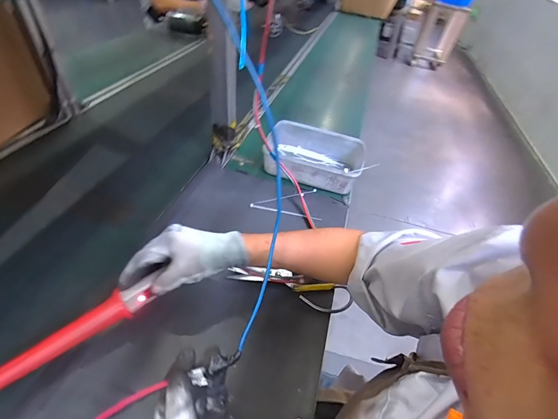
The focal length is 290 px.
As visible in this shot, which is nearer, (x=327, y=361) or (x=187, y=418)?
(x=187, y=418)

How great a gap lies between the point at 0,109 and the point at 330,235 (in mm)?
782

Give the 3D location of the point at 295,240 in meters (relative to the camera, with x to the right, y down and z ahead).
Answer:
(0.022, 0.042, 0.400)

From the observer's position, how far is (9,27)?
0.626 m

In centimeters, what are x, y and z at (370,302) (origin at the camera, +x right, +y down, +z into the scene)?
(11.5, 11.8, 37.3)

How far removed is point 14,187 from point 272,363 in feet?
2.149

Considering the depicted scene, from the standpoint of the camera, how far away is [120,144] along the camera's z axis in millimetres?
727

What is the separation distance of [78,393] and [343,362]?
0.962 m

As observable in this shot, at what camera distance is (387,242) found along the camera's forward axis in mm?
377

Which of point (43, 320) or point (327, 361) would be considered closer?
point (43, 320)

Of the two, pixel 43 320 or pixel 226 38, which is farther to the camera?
pixel 226 38

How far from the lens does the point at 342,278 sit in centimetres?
41.1

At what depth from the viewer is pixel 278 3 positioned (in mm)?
2333

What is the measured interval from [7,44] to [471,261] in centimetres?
92.7

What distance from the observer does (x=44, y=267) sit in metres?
0.464

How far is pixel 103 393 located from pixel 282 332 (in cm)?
23.3

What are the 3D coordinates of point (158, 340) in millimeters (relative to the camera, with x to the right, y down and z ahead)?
(-166, 181, 405)

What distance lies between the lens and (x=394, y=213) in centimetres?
172.9

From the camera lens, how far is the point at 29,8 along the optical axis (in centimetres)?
61.5

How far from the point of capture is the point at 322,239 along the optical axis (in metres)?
0.405

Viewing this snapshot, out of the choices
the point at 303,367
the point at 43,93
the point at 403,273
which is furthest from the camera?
the point at 43,93

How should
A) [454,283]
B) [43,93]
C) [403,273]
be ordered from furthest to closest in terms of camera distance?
[43,93] > [403,273] > [454,283]

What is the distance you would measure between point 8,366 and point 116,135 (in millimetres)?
577
